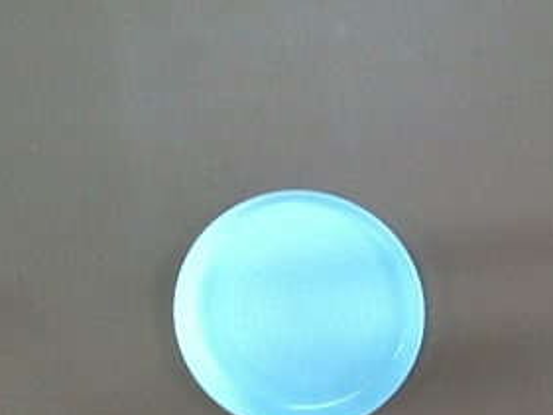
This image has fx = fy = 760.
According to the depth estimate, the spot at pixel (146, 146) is 58.2 centimetres from the camera.
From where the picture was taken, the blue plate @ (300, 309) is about 57.8 centimetres away.
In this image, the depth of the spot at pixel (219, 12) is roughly 56.5 centimetres.
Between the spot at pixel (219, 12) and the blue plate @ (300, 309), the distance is 22.1 centimetres.
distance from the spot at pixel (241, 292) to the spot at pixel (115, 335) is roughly 10.3 centimetres
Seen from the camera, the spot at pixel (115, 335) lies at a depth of 59.9 centimetres.
